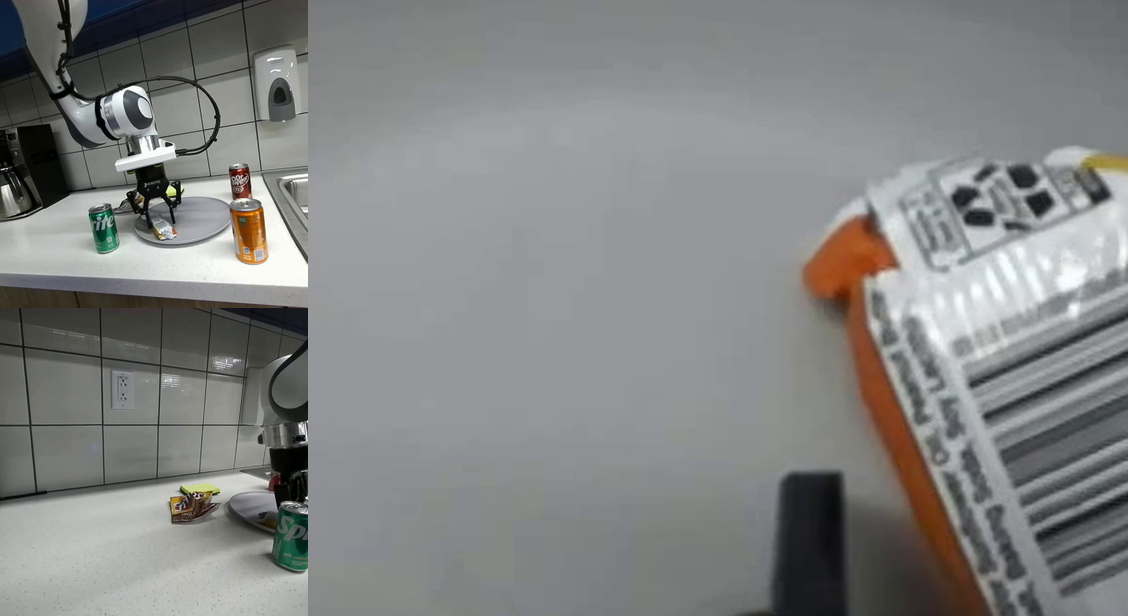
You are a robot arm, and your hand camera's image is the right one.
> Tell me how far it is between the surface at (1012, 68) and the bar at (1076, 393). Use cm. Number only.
4.4
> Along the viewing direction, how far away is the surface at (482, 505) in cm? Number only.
18.8
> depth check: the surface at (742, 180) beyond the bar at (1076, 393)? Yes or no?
Yes.
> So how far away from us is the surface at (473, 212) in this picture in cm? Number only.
18.6
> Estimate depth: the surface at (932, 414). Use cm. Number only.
15.7
